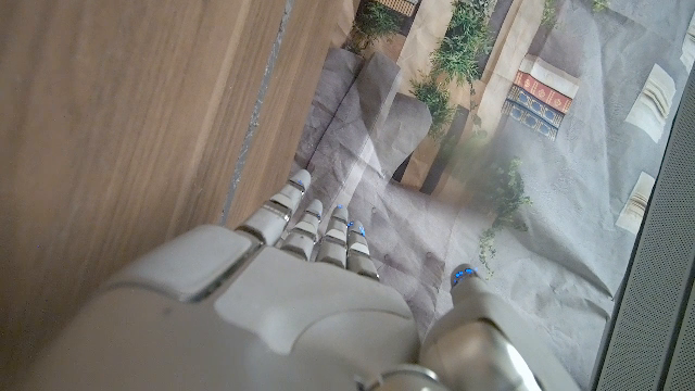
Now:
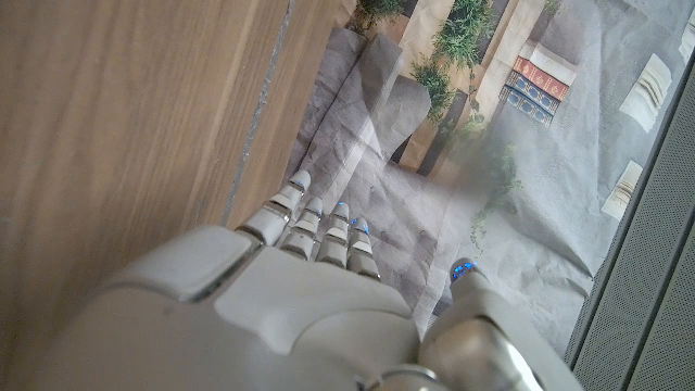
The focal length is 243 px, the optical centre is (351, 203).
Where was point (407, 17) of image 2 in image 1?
[404, 36]
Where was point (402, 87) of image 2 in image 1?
[401, 105]
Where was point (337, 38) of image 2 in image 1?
[333, 59]
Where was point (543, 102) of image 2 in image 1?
[547, 115]
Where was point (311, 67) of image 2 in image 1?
[307, 88]
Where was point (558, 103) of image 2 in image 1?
[562, 116]
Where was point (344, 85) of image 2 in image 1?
[342, 104]
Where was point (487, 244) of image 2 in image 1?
[497, 265]
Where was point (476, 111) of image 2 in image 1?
[478, 126]
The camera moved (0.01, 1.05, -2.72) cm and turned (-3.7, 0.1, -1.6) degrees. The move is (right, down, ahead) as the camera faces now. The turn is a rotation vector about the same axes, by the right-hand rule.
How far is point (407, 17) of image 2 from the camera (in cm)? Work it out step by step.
Same point in image 1: (404, 36)
Lens distortion: small, but non-square pixels can throw off triangulation
Depth ≈ 52.4 cm
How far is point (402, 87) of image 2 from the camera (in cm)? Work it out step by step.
Same point in image 1: (401, 105)
Lens distortion: small, but non-square pixels can throw off triangulation
Depth ≈ 54.0 cm
